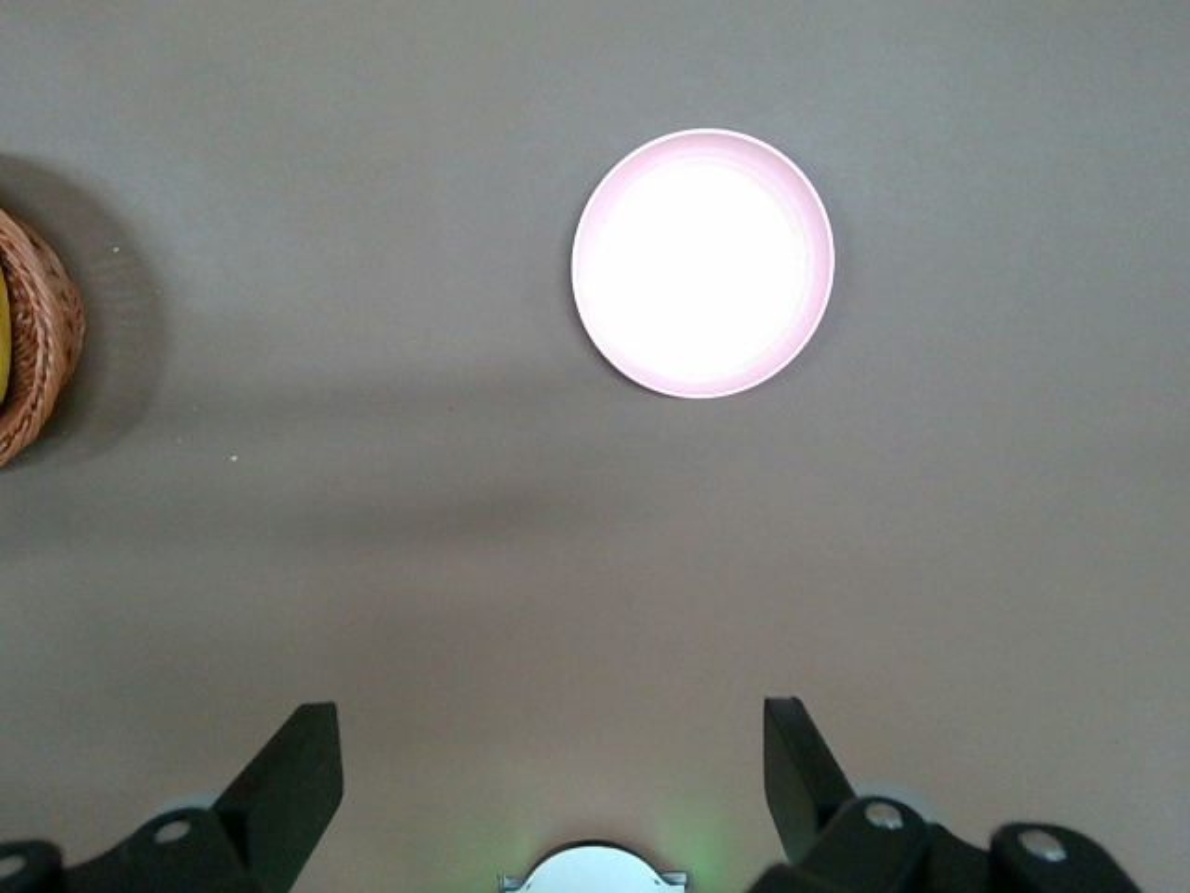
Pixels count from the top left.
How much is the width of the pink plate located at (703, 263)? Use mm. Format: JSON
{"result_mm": 196}
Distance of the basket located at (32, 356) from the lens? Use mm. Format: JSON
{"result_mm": 559}
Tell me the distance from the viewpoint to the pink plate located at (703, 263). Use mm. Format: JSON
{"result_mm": 549}
